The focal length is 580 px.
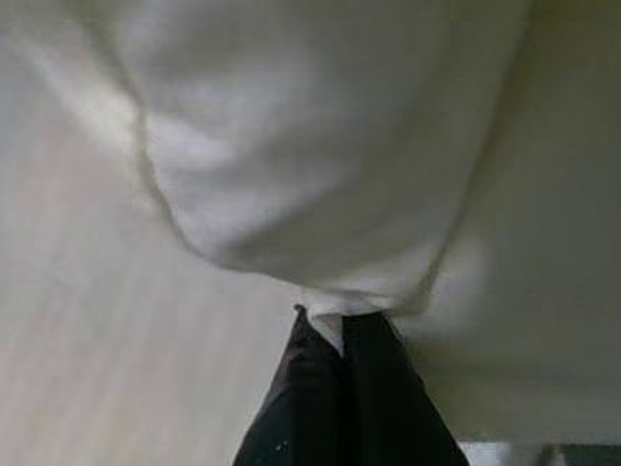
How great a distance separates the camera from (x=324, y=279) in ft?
0.268

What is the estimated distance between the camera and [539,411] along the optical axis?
102mm

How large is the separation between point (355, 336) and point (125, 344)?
59.7cm

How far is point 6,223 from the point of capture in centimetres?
76.7

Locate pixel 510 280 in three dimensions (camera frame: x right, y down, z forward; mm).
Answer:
(30, 7, 90)

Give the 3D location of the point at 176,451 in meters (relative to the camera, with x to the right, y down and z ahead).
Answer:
(-0.135, 0.221, 0.566)

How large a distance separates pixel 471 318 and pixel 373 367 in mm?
21

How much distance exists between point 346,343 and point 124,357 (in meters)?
0.594

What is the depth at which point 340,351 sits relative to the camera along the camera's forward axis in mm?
79

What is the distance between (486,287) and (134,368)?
1.912 feet

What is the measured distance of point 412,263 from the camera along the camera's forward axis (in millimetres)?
83

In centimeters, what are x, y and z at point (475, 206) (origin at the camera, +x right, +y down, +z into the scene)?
(2.3, -0.4, 8.5)

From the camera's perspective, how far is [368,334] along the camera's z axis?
0.258 ft

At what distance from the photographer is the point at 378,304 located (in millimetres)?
82

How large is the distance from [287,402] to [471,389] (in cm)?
3.9

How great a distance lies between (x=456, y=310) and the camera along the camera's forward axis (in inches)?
3.47

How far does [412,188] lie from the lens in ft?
0.258
